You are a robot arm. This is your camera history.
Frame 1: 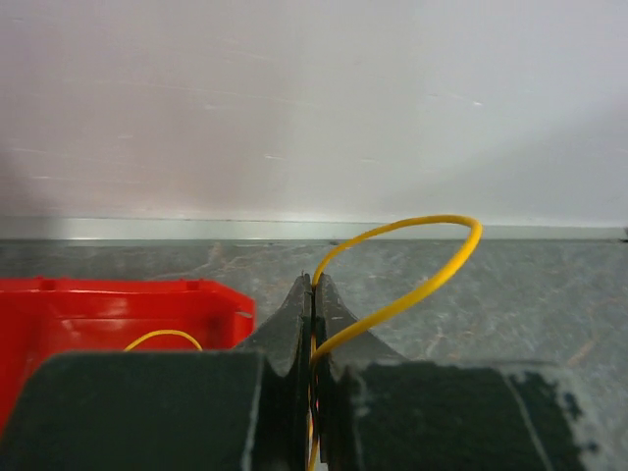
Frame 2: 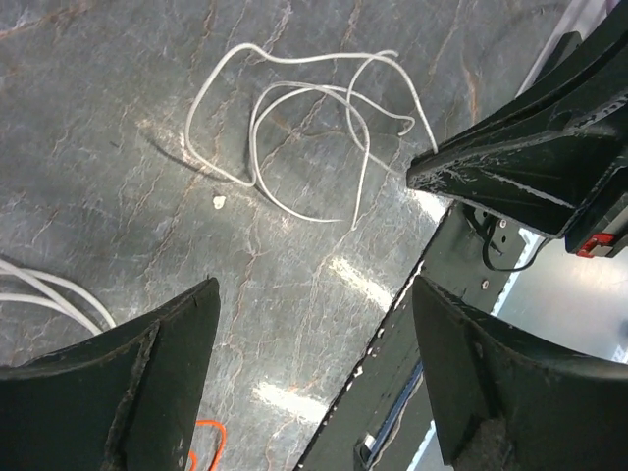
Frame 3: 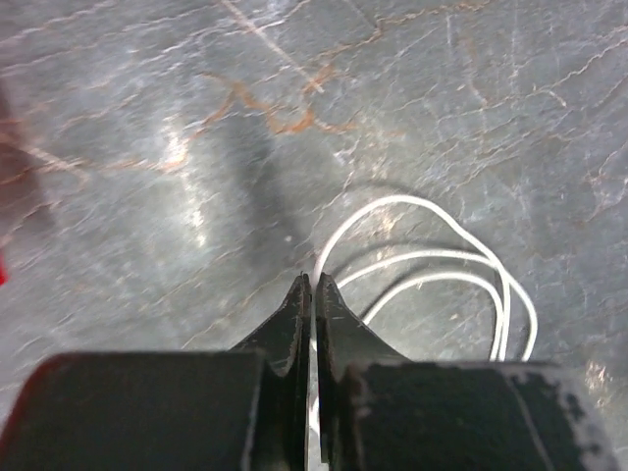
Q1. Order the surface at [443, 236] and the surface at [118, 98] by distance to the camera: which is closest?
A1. The surface at [118, 98]

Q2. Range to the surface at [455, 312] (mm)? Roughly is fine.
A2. 179 mm

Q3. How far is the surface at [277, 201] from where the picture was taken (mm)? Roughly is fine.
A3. 149 mm

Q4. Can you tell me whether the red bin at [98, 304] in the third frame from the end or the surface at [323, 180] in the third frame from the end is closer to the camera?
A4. The red bin at [98, 304] in the third frame from the end

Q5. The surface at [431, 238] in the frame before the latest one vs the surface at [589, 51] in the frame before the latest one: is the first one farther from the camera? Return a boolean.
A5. True

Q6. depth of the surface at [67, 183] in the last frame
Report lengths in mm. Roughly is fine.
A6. 136 mm

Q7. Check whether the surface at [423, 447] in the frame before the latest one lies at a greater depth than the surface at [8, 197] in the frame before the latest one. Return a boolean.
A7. True

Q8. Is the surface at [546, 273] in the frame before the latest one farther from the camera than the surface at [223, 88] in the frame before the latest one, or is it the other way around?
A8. The surface at [546, 273] in the frame before the latest one

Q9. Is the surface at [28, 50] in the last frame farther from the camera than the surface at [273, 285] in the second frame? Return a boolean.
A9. False

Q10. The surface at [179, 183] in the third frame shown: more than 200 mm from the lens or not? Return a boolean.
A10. False

